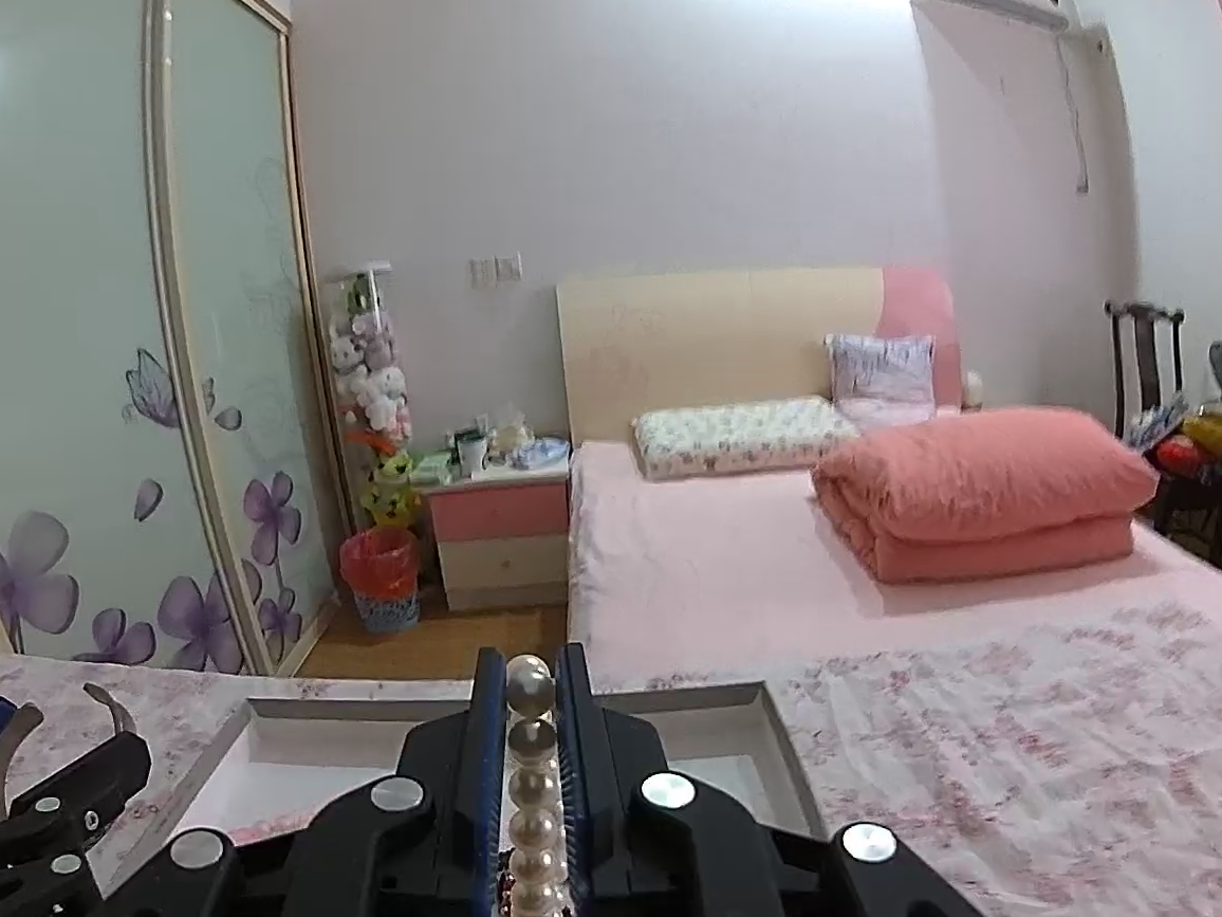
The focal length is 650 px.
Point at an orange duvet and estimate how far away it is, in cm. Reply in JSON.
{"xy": [1016, 490], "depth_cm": 96.2}
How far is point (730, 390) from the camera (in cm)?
214.0
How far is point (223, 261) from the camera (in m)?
1.64
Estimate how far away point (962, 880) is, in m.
0.21
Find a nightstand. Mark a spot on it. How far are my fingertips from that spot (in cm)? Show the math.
Where the fingertips would meet: at (536, 681), depth ~ 12.9 cm
Nightstand: at (499, 524), depth ~ 205.1 cm
Forward = object depth - fingertip depth = 205.1 - 12.9 = 192.2 cm
Right of the fingertips ~ -9.9 cm
Down from the fingertips ~ 3.4 cm
Total distance = sqrt(forward**2 + right**2 + down**2) = sqrt(192.2**2 + (-9.9)**2 + 3.4**2) = 192.5 cm
